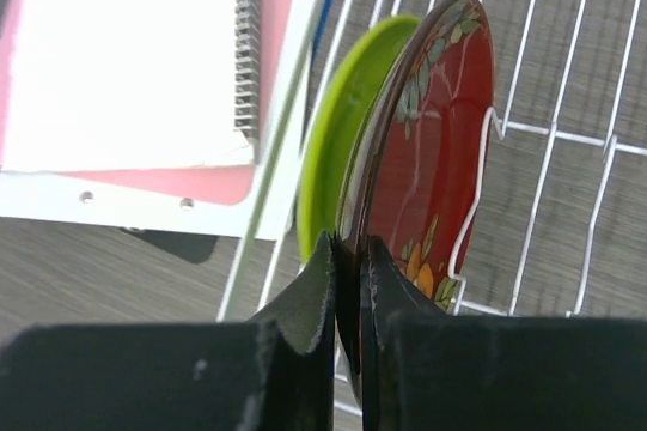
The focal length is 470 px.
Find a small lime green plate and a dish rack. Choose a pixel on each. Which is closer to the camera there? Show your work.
Small lime green plate: pixel (359, 78), depth ≈ 17.9 cm
Dish rack: pixel (609, 210), depth ≈ 28.2 cm
Depths: 17.9 < 28.2
Answer: small lime green plate
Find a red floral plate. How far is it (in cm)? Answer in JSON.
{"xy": [413, 168], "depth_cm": 18.1}
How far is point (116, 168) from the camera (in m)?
0.315
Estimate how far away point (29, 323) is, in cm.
33.6
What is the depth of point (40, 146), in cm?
32.3
